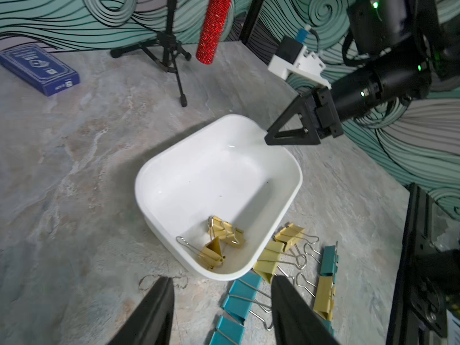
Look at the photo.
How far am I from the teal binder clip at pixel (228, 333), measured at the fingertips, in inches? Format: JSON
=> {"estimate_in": 6.2}
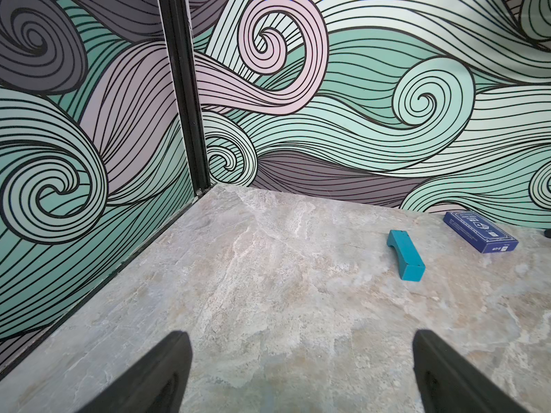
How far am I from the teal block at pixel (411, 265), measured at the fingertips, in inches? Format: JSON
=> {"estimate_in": 9.6}
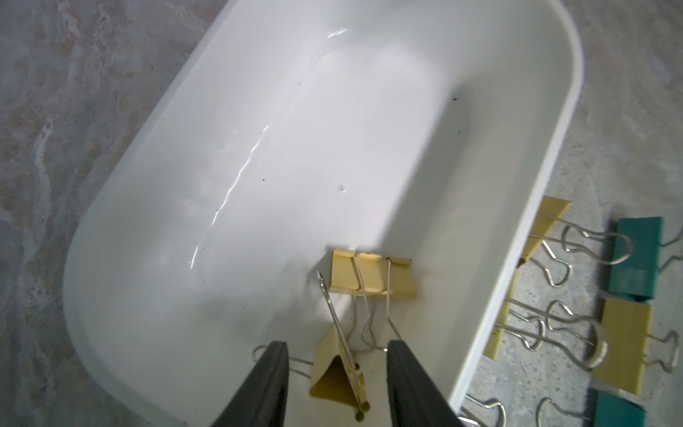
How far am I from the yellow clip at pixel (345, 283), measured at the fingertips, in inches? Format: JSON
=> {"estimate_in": 1.9}
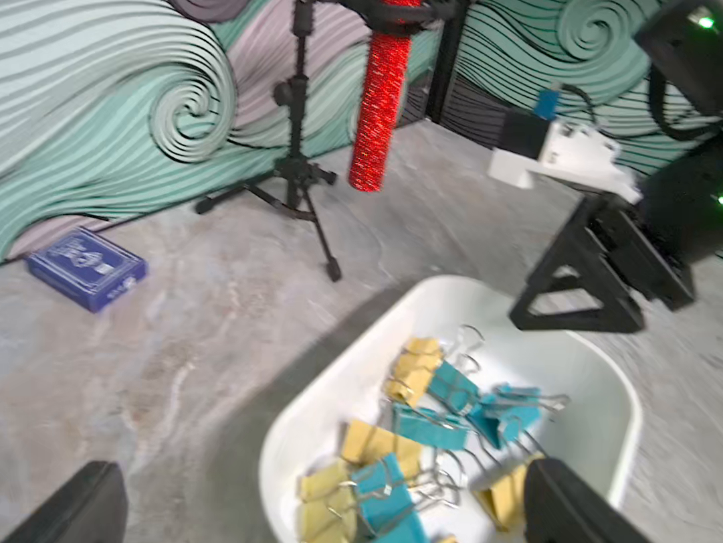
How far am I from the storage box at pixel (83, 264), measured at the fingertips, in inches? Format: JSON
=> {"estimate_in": 15.1}
